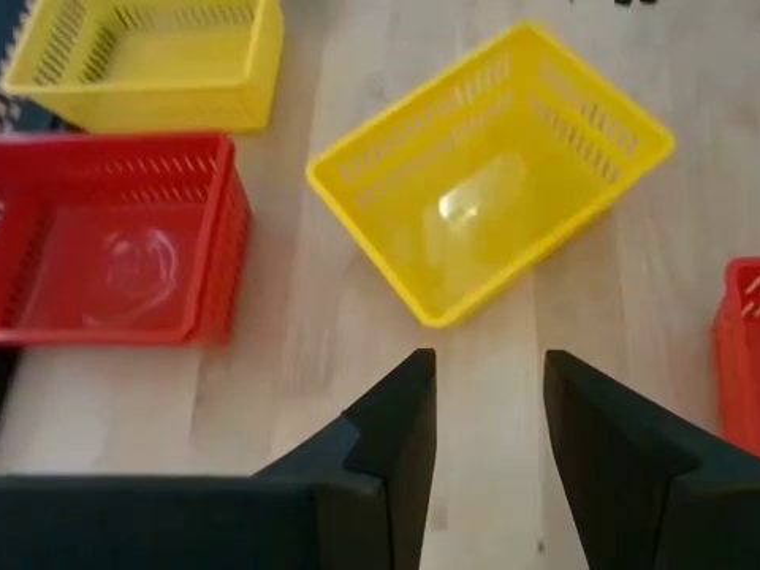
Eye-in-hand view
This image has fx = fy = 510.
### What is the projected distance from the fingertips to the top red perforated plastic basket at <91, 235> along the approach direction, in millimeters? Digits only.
205

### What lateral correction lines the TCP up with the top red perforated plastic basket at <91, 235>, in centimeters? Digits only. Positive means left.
22.4

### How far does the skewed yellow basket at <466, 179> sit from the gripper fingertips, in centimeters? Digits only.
22.2

